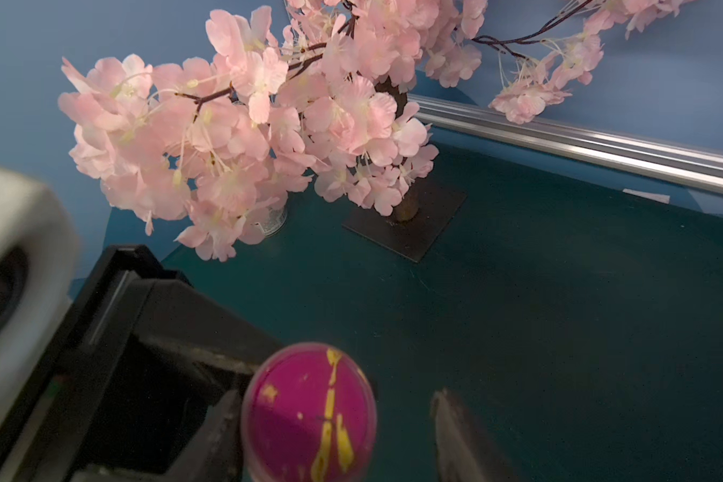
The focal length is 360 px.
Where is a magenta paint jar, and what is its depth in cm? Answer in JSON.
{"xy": [309, 401], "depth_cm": 8.6}
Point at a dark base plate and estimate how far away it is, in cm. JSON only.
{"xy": [409, 238], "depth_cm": 53.2}
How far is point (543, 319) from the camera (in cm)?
40.7
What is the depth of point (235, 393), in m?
0.093
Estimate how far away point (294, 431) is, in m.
0.083
